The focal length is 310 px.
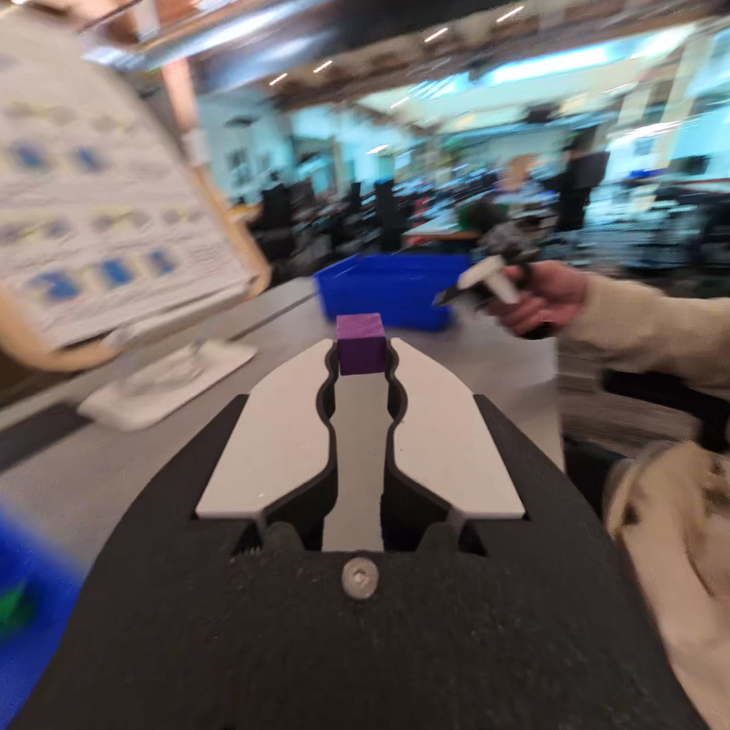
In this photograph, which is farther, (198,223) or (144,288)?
(198,223)

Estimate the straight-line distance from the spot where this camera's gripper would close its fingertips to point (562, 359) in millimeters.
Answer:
2042

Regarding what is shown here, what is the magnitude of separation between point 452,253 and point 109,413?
265.7cm

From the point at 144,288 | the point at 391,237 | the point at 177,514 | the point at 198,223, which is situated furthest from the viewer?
the point at 391,237

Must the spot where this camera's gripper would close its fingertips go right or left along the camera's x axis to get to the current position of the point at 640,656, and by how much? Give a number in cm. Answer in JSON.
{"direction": "right", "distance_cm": 4.1}

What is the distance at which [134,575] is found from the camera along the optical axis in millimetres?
53

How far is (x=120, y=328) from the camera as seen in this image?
340 mm

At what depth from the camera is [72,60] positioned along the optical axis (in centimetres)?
42.5

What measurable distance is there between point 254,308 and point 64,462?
0.518 meters

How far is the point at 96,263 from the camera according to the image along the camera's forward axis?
1.158 ft

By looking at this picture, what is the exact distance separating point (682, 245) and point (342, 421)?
4.470 m

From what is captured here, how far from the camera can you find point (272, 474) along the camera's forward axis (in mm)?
70

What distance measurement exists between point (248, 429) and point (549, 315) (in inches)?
16.43

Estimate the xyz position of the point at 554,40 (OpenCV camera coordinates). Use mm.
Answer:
(2580, -4423, 4170)

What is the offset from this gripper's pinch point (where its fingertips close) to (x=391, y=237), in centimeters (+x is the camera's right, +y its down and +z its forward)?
(20.3, -97.8, 222.9)

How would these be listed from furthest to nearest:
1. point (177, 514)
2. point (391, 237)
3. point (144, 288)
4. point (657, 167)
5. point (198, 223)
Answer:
point (657, 167) → point (391, 237) → point (198, 223) → point (144, 288) → point (177, 514)

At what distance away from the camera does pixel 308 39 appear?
3780 millimetres

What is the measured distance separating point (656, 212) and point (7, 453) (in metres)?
6.623

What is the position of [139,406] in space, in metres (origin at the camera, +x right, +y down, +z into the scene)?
(-0.330, 0.060, 0.448)

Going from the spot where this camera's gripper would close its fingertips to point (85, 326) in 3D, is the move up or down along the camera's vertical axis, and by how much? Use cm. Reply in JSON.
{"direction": "up", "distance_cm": 3.1}

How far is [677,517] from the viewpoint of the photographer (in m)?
0.338

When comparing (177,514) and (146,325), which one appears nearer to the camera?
(177,514)

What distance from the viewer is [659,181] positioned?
3983 mm

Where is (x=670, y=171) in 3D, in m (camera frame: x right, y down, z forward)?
(4.119, -2.608, 4.124)

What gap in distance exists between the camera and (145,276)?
1.273ft

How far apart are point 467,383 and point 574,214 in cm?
388.6

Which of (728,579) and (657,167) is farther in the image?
(657,167)
